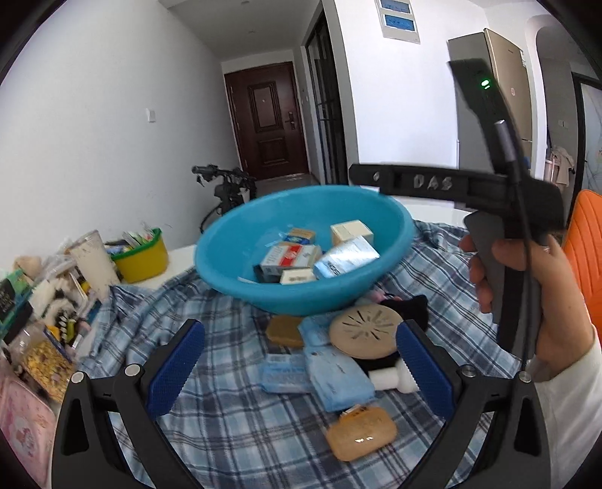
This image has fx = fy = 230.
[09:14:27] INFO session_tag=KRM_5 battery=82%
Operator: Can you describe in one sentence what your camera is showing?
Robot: A blue basin holding a few small boxes sits on a plaid cloth with packets and other small items in front of it, while a hand holds a black device on the right.
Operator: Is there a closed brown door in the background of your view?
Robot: Yes, there is.
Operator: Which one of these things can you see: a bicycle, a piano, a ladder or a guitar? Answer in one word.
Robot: Bicycle
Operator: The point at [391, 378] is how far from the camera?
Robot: 194 millimeters
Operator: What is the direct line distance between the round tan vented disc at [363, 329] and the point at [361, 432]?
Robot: 109 millimeters
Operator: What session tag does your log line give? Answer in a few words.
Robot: KRM_5
